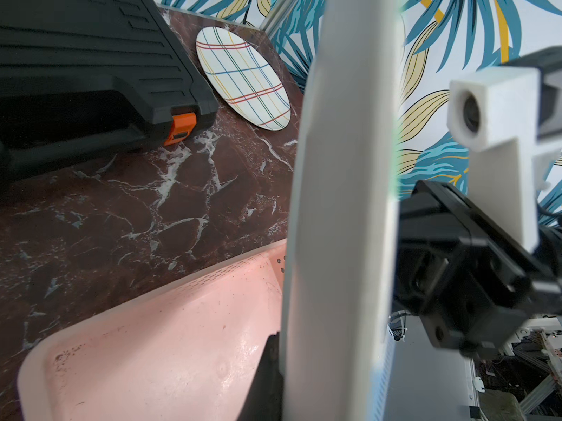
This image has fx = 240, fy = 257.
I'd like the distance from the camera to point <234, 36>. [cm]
approx. 58.7 cm
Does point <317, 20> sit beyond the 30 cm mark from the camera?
yes
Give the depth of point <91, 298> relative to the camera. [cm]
approx. 24.1 cm
